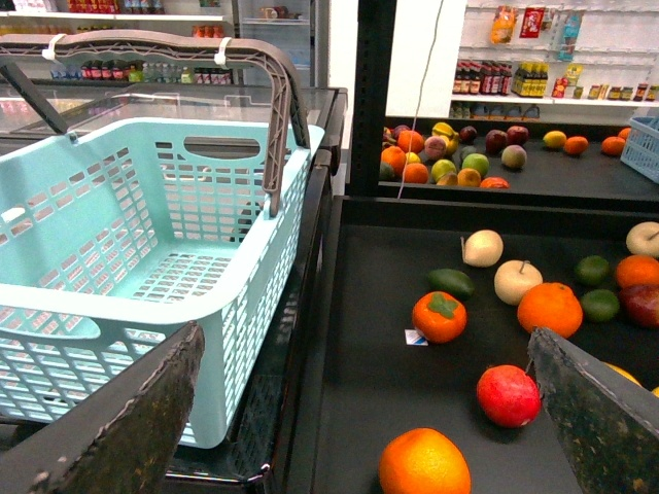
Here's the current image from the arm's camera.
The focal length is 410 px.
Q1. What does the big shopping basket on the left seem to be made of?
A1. Perforated plastic

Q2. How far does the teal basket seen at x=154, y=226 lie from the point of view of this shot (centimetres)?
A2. Estimated at 59.1 centimetres.

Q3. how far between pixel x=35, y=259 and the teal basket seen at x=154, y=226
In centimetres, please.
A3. roughly 20.4 centimetres

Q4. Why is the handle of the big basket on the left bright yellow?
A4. The handle isn't yellow; it's dark brown.

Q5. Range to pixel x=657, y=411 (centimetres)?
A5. Estimated at 7.1 centimetres.

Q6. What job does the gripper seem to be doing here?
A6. It seems to be picking up fruit in a shop, perhaps to put in the basket.

